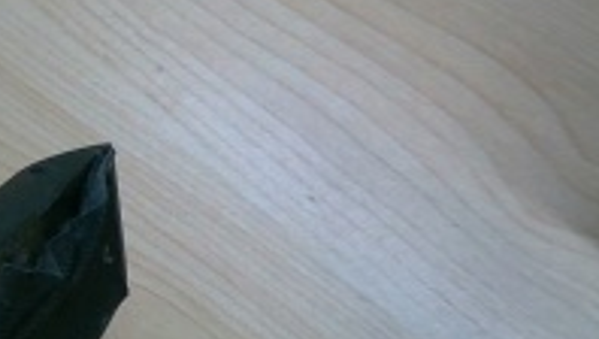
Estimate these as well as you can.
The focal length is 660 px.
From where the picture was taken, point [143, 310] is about 18.7 centimeters away.
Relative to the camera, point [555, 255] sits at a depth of 17.7 centimeters.
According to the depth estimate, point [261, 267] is 18.7 centimeters from the camera.
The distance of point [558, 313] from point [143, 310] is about 11.2 centimeters.
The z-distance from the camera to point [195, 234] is 19.4 centimeters.
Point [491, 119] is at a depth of 19.7 centimeters.
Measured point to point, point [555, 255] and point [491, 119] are 4.5 centimeters apart.
